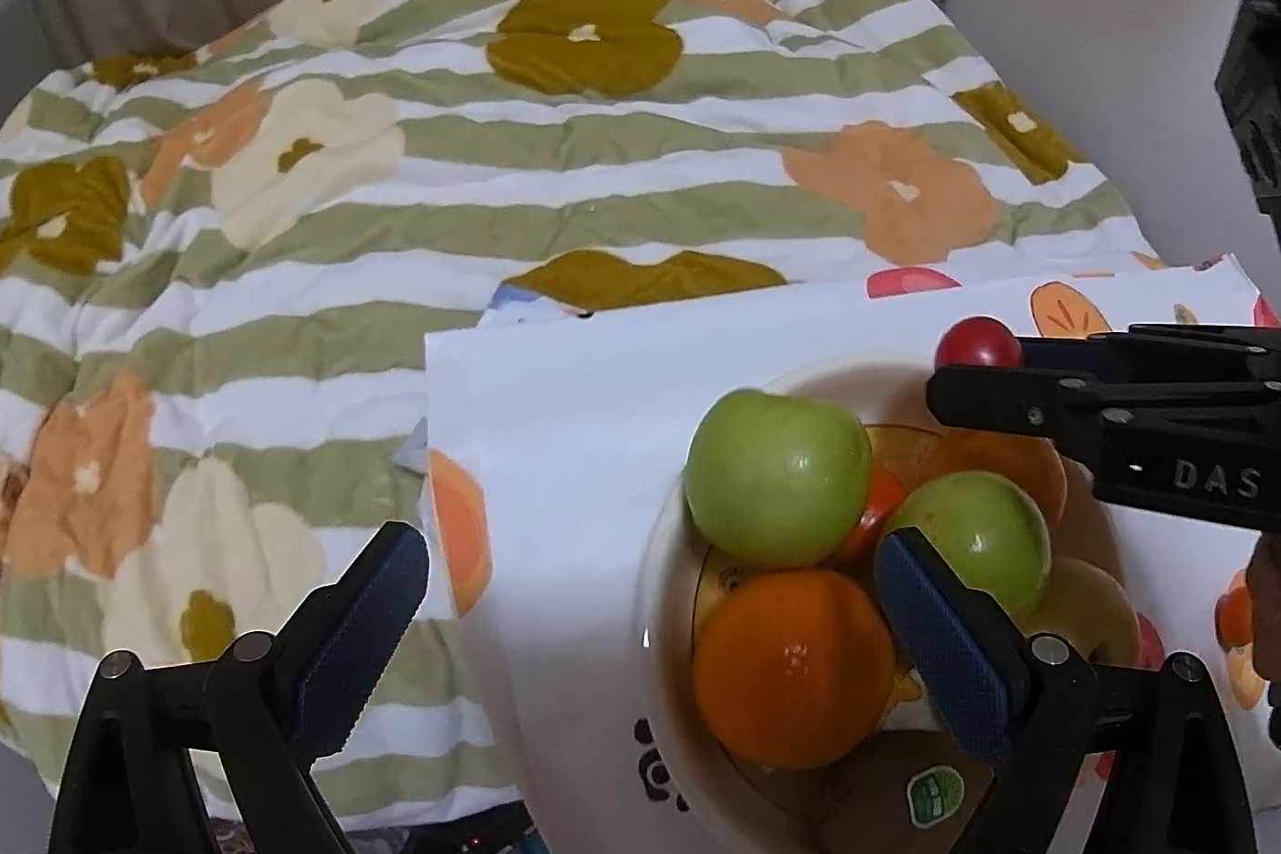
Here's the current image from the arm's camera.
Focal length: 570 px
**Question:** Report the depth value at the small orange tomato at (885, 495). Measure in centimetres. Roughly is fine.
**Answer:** 17 centimetres.

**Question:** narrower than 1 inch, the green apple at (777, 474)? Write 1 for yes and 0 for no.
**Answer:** 0

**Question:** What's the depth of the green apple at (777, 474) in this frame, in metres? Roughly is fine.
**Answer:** 0.14 metres.

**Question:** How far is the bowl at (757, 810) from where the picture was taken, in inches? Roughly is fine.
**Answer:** 5 inches.

